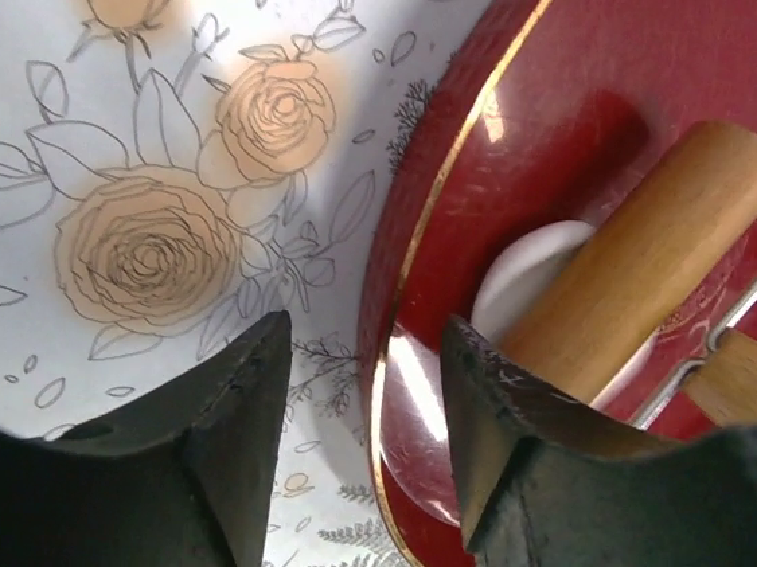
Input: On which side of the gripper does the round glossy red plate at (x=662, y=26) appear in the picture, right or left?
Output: Right.
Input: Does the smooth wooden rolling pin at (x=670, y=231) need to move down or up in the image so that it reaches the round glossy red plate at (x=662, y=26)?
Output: Up.
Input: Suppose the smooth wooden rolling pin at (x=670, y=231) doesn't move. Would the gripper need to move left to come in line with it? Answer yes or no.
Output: No.
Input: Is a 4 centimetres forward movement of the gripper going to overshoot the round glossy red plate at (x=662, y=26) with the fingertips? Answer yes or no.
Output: No.
